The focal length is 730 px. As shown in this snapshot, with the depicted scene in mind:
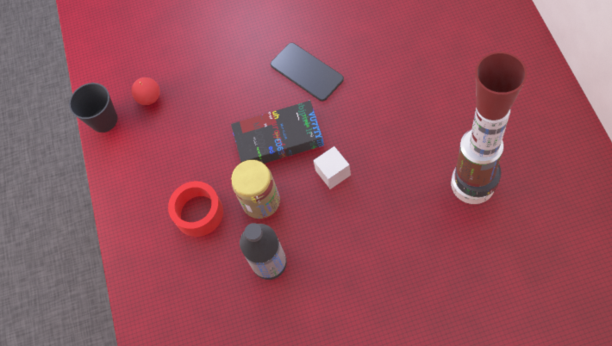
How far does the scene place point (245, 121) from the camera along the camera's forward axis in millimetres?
1523

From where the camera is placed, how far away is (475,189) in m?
1.371

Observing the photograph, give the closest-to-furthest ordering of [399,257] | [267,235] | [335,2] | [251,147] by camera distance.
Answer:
[267,235] < [399,257] < [251,147] < [335,2]

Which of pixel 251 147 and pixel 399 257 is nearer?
pixel 399 257

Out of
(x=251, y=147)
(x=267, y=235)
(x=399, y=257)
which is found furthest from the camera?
(x=251, y=147)

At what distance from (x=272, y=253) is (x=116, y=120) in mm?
533

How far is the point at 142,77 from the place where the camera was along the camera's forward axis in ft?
5.201

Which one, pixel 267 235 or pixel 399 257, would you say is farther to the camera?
pixel 399 257

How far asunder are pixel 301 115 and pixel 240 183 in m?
0.232

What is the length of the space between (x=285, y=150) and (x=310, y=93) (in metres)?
0.157

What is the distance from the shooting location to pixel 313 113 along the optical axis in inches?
59.57

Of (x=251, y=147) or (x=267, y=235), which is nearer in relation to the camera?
(x=267, y=235)

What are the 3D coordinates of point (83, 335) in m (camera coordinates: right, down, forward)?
(-0.658, 0.479, 2.143)

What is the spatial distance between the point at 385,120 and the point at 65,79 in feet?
4.717

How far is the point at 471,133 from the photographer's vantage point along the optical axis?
48.99 inches

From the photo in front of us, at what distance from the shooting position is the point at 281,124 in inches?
59.47

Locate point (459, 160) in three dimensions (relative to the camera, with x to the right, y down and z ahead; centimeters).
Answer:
(28.1, -2.3, 133.6)

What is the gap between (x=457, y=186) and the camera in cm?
141.4

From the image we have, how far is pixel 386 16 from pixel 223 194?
549mm

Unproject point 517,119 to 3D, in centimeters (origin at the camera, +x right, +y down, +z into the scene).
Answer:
(43.6, -11.1, 149.7)

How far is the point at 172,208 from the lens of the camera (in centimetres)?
144.7

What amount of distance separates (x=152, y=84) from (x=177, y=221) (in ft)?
1.083

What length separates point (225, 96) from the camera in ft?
5.244
